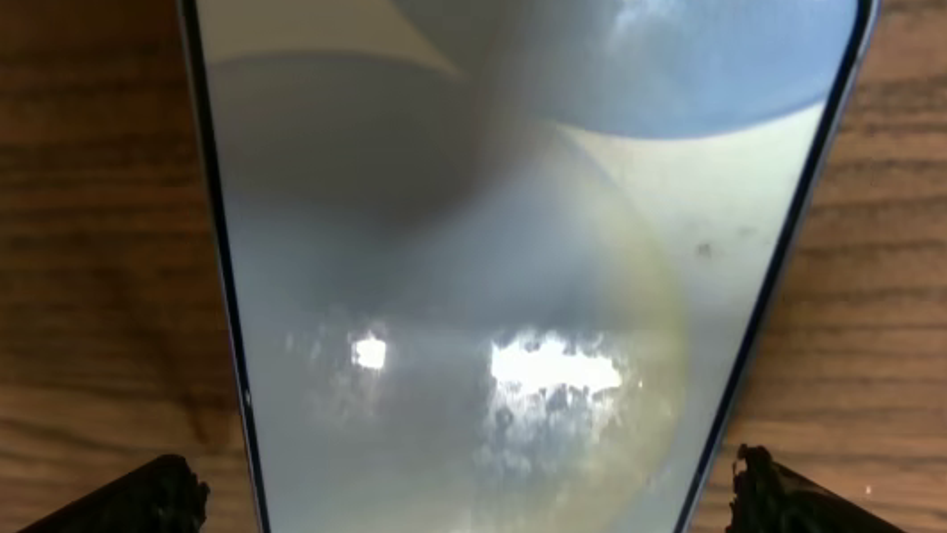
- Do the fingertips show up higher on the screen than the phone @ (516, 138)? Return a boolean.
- false
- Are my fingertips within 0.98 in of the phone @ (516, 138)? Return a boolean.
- false
